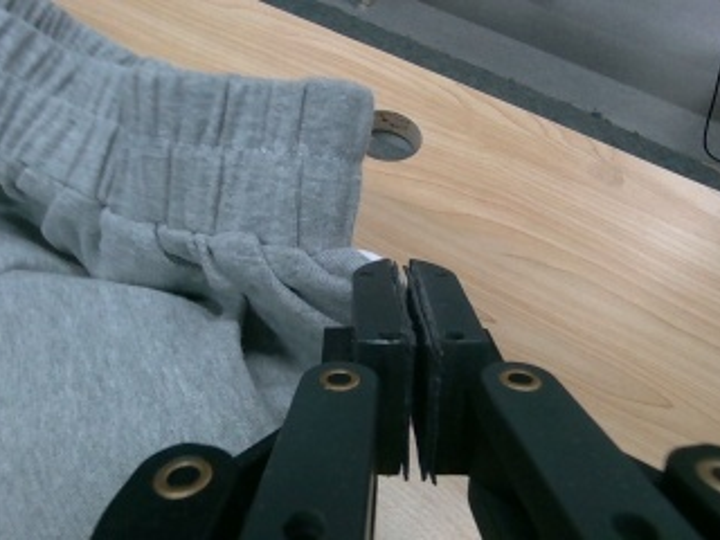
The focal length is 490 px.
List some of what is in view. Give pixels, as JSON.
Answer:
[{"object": "waistband", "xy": [253, 169]}]

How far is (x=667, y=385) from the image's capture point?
25.8 cm

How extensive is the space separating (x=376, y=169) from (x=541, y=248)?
114mm

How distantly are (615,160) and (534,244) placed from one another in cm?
10.9

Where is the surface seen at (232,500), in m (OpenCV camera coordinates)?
(-0.014, 0.026, 0.054)

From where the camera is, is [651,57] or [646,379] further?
[651,57]

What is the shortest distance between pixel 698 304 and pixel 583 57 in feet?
4.652

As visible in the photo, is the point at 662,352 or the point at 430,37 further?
the point at 430,37

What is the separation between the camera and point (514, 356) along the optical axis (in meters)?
0.257

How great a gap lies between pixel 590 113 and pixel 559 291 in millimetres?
1236

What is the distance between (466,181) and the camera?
321 millimetres

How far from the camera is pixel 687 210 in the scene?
0.329 meters

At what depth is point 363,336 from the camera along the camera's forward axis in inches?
3.12

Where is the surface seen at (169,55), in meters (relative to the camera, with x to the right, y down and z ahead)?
(-0.139, -0.158, 0.355)

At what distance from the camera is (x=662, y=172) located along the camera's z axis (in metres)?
0.347

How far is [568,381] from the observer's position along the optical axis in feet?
0.830

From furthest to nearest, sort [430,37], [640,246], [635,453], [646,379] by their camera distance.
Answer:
[430,37]
[640,246]
[646,379]
[635,453]

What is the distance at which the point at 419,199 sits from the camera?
0.308 m
